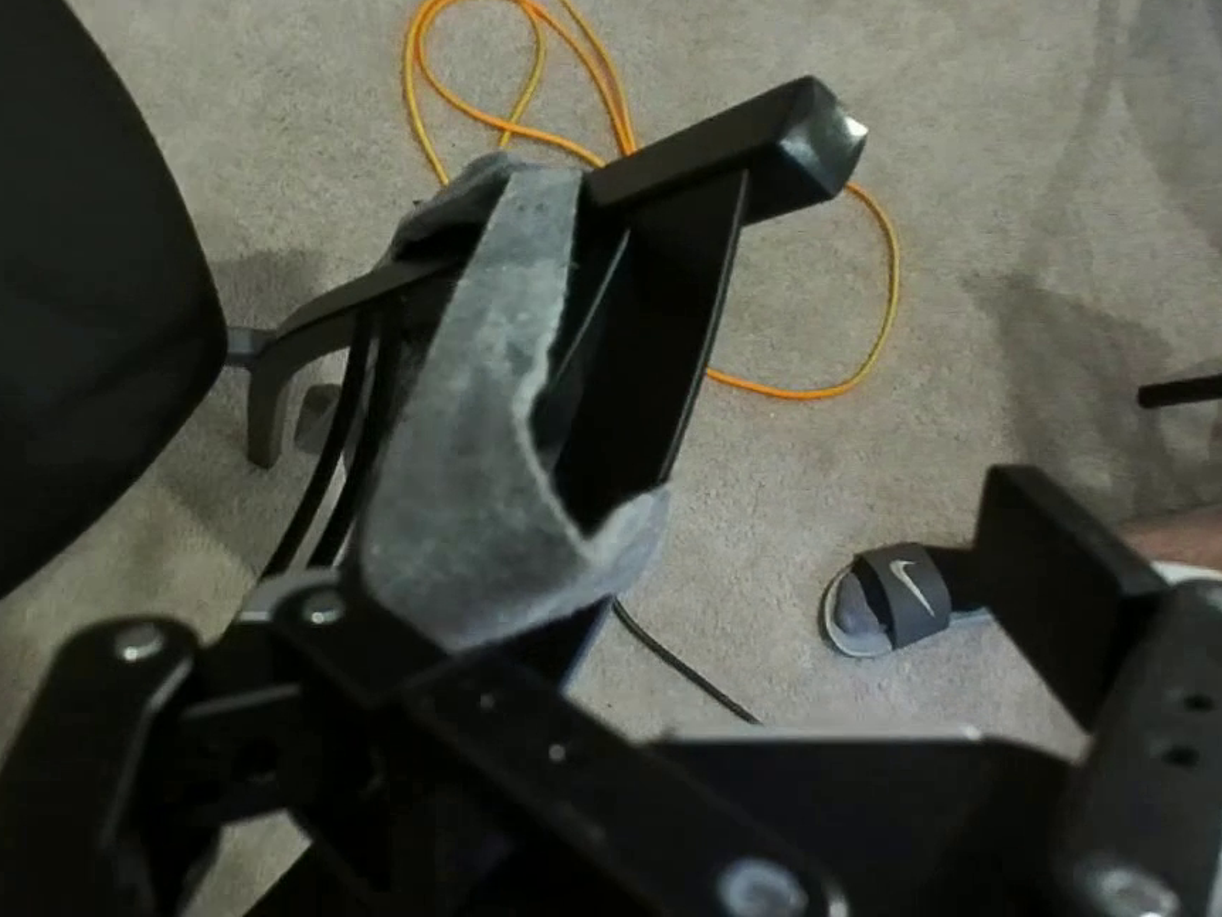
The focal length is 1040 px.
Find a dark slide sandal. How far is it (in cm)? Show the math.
Pixel: (890, 603)
Endpoints: (880, 549), (912, 643)
Size in pixels = √((912 - 880)² + (643 - 549)²) = 99 px
True size ≈ 11.5 cm
Depth = focal length · true size / size in pixels = 1040 · 11.5 / 99 = 120.8 cm
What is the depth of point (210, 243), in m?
1.11
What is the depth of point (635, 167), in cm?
32.3
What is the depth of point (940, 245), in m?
1.43
